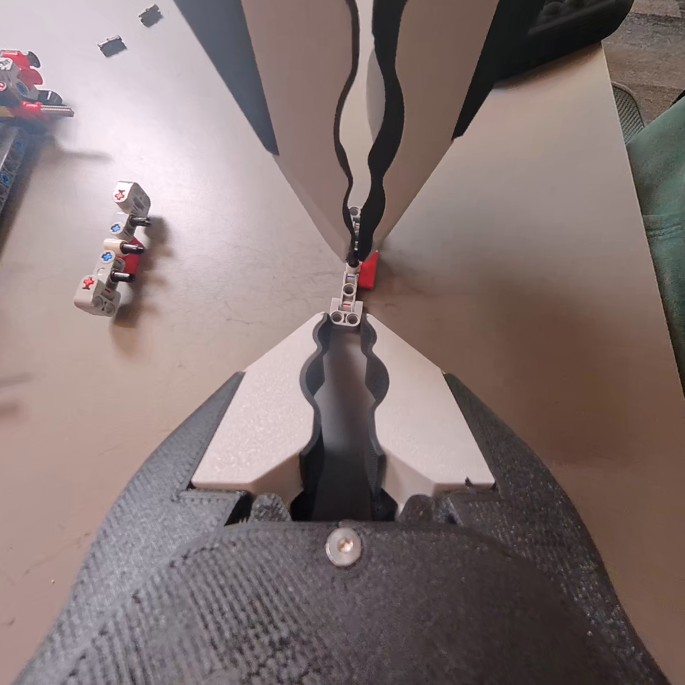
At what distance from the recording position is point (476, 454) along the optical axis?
0.070 meters

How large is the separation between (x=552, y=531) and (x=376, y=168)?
11.7cm

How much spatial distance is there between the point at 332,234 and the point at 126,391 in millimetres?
123

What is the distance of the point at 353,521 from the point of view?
129 millimetres

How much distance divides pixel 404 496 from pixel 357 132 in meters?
0.215

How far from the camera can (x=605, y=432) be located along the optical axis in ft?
0.467

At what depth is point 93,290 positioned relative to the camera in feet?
0.447

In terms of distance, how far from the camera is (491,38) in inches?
3.09

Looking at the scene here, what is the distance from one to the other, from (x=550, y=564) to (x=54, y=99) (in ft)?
1.044

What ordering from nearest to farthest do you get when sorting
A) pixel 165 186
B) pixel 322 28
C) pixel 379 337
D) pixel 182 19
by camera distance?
pixel 322 28 → pixel 379 337 → pixel 165 186 → pixel 182 19

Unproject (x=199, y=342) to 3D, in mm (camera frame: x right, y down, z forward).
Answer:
(-72, 0, 151)

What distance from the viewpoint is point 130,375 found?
5.73 inches

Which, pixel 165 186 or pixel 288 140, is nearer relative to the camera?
pixel 288 140

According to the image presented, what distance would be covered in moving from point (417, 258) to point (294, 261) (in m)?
0.070

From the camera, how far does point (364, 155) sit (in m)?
0.189

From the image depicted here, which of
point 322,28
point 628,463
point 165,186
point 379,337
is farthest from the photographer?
point 165,186

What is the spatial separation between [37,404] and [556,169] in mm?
318

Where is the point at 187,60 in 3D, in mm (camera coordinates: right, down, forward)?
(-108, -196, 209)

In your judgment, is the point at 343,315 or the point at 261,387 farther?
the point at 343,315

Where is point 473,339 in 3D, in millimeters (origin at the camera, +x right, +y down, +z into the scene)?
(70, -2, 155)

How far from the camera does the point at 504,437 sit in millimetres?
74

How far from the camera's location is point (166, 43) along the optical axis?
0.700 feet
